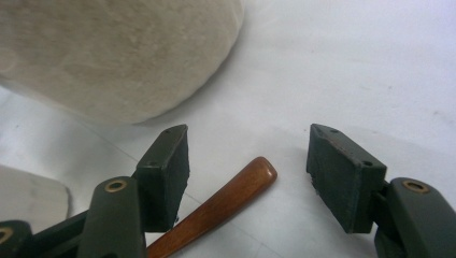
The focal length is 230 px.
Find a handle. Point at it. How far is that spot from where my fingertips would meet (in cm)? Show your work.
Where the fingertips would meet: pixel (246, 142), depth ≈ 11.2 cm
Handle: pixel (226, 202), depth ≈ 11.8 cm
Ahead = object depth − fingertip depth = 11.8 − 11.2 = 0.6 cm
Right of the fingertips ≈ -0.9 cm
Down from the fingertips ≈ 3.1 cm
Total distance = √(ahead² + right² + down²) = √(0.6² + (-0.9)² + 3.1²) = 3.3 cm
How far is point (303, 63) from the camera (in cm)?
14.4
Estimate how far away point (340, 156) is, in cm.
7.2
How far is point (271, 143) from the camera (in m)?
0.129
